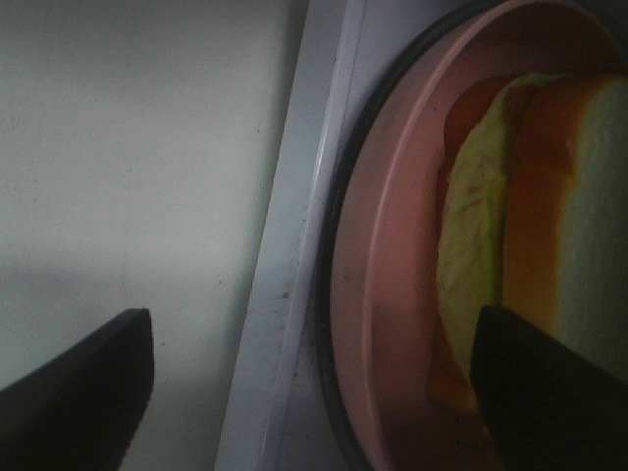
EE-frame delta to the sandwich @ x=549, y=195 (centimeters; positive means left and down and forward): (-7.8, -2.1, 4.9)
